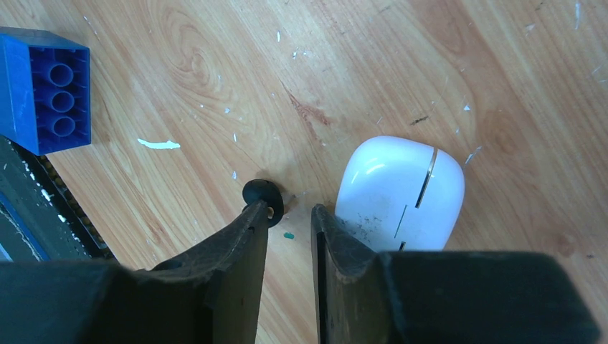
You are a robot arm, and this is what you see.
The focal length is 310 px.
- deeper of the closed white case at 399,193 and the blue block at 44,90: the blue block
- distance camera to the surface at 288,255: 170 mm
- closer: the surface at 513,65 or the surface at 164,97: the surface at 513,65
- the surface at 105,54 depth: 179 mm
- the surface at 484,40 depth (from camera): 106 mm
